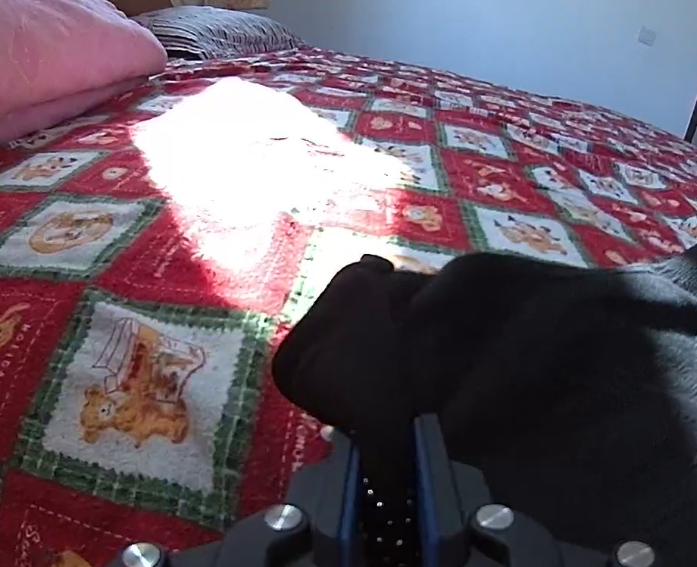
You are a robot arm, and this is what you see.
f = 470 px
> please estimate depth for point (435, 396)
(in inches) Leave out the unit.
5.1
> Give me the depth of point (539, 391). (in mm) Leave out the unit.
129
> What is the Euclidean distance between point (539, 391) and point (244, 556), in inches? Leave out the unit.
3.9
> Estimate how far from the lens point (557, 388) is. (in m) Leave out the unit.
0.130
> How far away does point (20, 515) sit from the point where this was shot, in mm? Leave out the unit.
115
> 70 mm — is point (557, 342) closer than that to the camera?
No.
